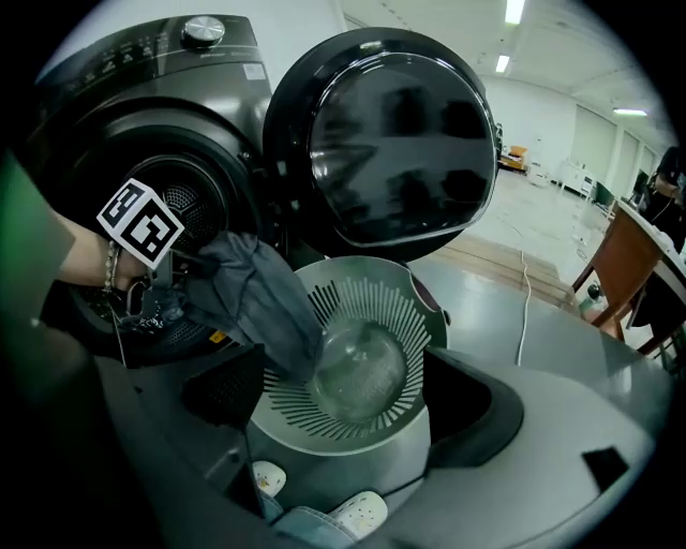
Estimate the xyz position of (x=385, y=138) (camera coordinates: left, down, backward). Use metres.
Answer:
(-0.060, -0.187, -0.187)

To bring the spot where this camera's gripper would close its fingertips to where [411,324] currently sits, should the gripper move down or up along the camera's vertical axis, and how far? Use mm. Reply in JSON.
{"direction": "down", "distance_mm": 66}

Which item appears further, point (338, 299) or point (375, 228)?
point (338, 299)

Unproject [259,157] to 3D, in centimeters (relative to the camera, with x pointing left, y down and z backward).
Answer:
(14.4, -19.8, -22.7)

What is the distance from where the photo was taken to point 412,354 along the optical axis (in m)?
0.34

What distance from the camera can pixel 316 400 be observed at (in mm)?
366

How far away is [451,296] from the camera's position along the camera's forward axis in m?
0.54

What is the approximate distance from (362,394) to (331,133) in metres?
0.57

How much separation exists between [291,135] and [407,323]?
41.6 centimetres

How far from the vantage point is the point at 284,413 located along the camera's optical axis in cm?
22.2

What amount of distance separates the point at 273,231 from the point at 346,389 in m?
0.46

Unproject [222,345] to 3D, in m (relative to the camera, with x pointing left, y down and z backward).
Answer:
(0.267, 0.166, -0.290)

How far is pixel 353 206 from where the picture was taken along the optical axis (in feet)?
0.78

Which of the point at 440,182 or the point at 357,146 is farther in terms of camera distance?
the point at 440,182

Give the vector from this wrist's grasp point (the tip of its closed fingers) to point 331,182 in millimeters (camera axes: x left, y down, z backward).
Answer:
(9, -179, -106)

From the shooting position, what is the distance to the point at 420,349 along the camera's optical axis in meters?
0.29

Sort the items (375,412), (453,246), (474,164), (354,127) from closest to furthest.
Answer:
(354,127) → (474,164) → (375,412) → (453,246)

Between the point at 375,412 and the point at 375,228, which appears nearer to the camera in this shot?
the point at 375,228

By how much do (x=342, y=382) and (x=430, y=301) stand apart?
34.5 centimetres

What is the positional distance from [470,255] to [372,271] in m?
0.83

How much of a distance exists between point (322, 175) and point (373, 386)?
1.680 ft

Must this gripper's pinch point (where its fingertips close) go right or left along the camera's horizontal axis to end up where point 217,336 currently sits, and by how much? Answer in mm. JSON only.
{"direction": "left", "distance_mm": 258}

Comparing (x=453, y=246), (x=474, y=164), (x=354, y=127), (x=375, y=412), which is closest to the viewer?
(x=354, y=127)

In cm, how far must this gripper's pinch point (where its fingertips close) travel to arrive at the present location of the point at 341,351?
42.6

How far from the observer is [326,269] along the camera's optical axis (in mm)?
362

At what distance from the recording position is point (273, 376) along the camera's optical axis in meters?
0.30

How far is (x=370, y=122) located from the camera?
0.560ft
